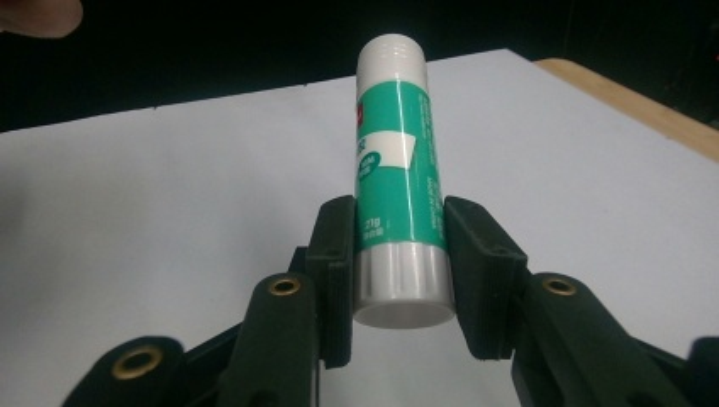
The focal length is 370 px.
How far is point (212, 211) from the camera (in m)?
0.219
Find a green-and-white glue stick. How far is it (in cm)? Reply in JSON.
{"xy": [402, 278], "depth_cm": 7.2}
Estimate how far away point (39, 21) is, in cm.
12.7
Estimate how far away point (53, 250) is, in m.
0.192
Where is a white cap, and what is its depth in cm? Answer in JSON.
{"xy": [390, 61], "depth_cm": 10.5}
